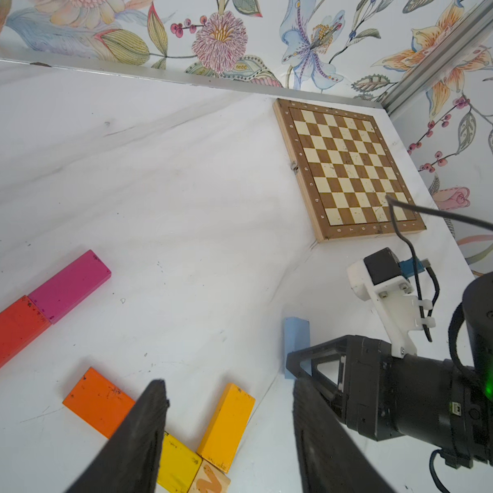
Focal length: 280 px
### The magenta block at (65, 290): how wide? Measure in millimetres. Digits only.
30

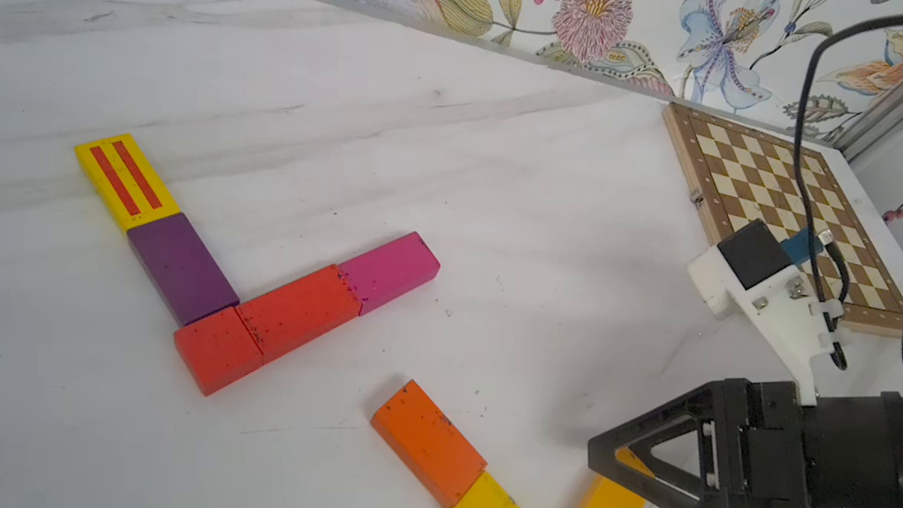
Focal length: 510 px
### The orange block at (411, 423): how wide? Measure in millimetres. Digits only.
30

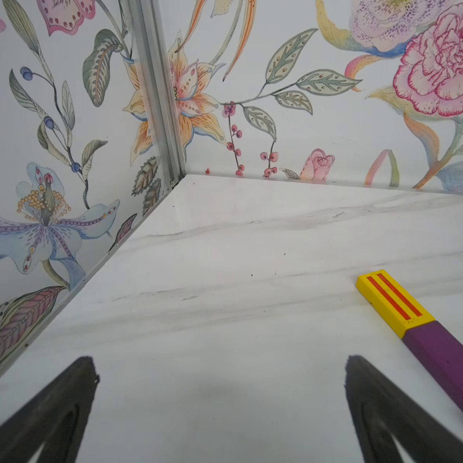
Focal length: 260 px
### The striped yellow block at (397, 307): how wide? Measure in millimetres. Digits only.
31

